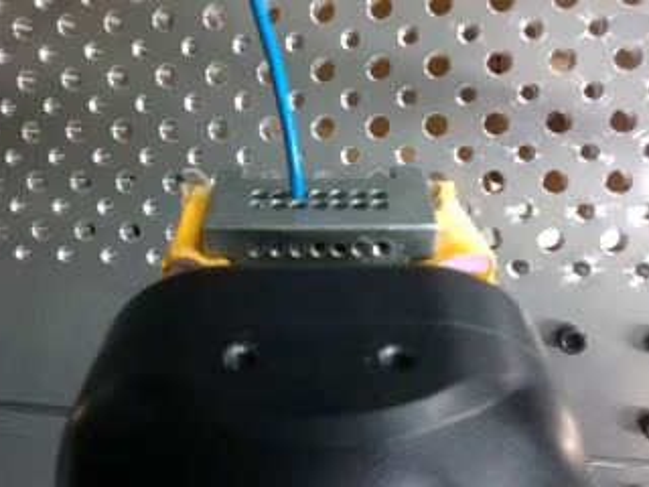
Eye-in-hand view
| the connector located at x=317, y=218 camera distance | 0.115 meters |
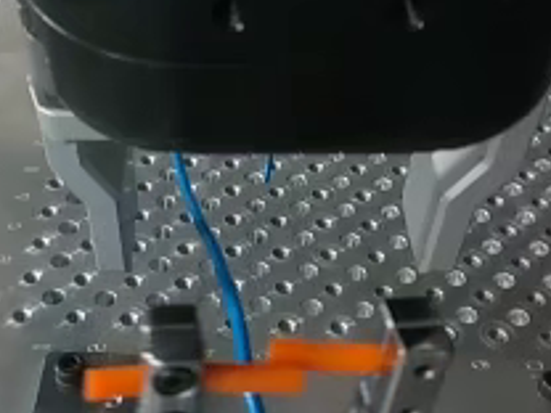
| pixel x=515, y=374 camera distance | 0.301 meters |
